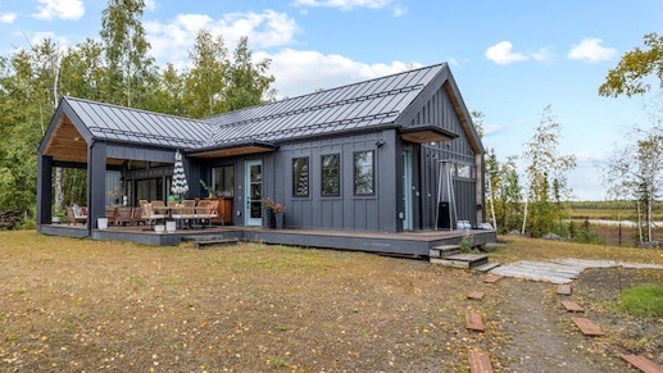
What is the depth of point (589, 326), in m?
4.473
